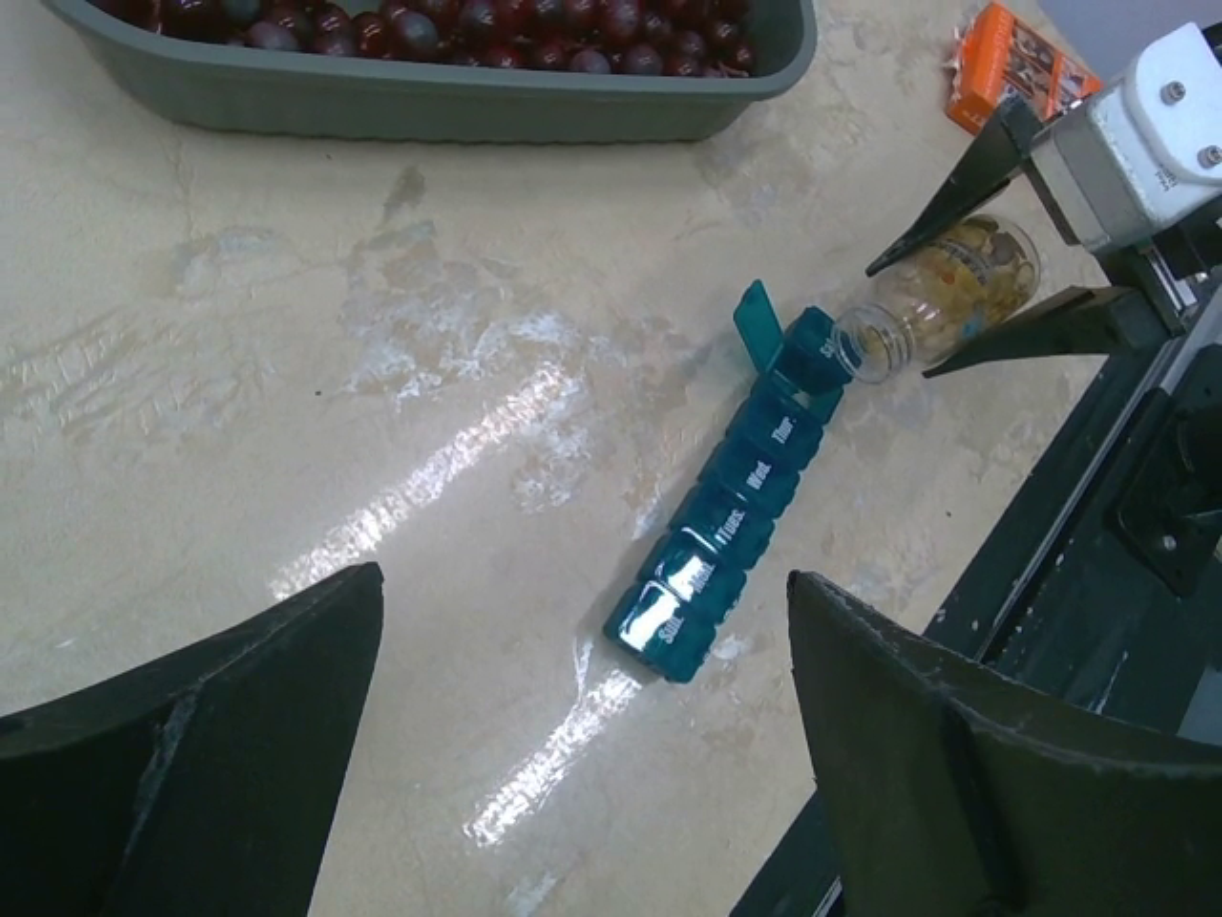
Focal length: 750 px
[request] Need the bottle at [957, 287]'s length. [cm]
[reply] 9.8 cm
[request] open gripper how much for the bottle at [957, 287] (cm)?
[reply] 4.5 cm
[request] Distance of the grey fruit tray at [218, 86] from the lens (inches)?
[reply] 11.0 in
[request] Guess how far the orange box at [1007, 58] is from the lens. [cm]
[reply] 50.5 cm
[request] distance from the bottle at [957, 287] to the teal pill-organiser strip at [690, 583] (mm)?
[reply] 172 mm
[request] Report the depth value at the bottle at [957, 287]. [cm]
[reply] 31.9 cm
